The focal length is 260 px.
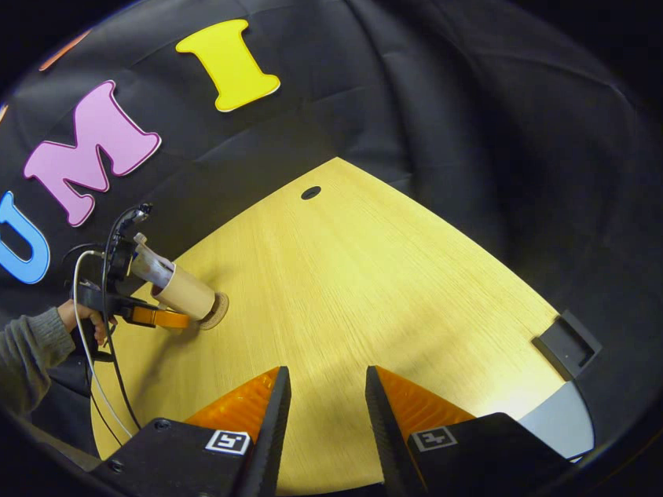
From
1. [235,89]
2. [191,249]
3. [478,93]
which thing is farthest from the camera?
[191,249]

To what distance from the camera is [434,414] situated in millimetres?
80

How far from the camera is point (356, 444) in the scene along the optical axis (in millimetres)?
177

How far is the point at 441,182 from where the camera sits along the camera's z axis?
1.936 ft

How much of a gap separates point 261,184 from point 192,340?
0.484 m

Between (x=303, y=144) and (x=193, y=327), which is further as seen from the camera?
(x=303, y=144)

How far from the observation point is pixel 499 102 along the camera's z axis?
1.092 feet

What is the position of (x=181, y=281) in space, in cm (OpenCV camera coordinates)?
(-25.2, 6.0, 36.7)

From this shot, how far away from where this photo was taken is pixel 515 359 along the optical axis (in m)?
0.172

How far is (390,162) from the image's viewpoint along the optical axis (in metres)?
0.672

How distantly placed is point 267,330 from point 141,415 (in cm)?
40.7

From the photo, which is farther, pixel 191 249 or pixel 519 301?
pixel 191 249

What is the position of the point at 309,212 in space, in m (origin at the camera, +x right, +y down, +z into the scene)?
(-0.047, -0.088, 0.532)

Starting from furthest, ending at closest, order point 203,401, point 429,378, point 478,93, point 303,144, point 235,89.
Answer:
point 303,144
point 235,89
point 478,93
point 203,401
point 429,378

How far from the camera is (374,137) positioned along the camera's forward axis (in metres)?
0.636

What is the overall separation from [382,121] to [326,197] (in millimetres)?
303

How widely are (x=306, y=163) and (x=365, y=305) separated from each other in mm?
526

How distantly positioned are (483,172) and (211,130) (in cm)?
64.6

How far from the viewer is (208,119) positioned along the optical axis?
1.530 feet

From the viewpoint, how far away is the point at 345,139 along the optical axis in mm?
656

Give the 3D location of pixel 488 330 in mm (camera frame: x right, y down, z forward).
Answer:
(162, 92, 210)

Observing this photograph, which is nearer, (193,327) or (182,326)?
(182,326)

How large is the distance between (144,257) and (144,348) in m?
0.320
